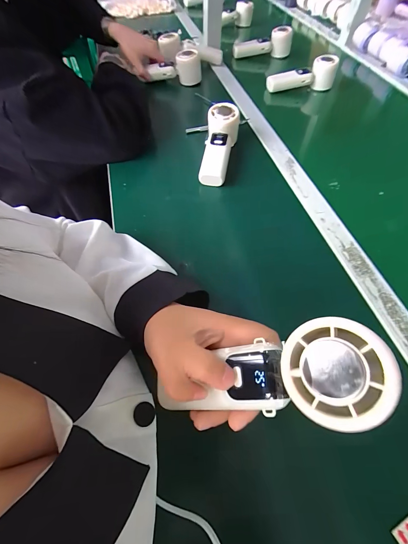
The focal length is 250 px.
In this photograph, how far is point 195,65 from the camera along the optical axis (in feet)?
2.030

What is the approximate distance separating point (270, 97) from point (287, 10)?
671 millimetres

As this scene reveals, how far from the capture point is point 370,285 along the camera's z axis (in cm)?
32.2

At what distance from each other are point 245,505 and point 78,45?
37.78 inches

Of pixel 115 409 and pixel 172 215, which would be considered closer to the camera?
pixel 115 409

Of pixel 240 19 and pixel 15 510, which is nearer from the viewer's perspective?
pixel 15 510

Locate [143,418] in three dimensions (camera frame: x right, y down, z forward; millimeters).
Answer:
(-52, 126, 214)

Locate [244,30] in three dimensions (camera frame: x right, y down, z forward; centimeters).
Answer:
(14.6, -87.0, 91.3)

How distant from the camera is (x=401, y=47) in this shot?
67.0cm

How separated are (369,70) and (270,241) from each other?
0.623m

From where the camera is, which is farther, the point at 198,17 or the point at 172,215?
the point at 198,17

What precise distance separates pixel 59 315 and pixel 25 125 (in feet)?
1.199

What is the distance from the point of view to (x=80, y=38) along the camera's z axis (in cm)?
66.1

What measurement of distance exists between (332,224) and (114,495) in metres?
0.397

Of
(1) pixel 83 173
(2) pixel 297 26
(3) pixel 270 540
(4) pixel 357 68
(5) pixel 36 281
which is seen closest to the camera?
(5) pixel 36 281

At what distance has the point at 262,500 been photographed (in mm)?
247

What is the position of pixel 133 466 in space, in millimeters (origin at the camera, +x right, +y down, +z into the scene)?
(-53, 146, 186)

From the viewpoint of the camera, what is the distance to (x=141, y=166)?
48.3 cm

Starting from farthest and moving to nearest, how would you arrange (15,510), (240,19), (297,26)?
(297,26)
(240,19)
(15,510)

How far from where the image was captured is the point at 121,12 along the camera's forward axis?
0.942 meters

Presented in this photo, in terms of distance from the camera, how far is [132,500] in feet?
0.570

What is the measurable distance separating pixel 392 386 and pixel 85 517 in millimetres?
188

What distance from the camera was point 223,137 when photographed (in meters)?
0.446
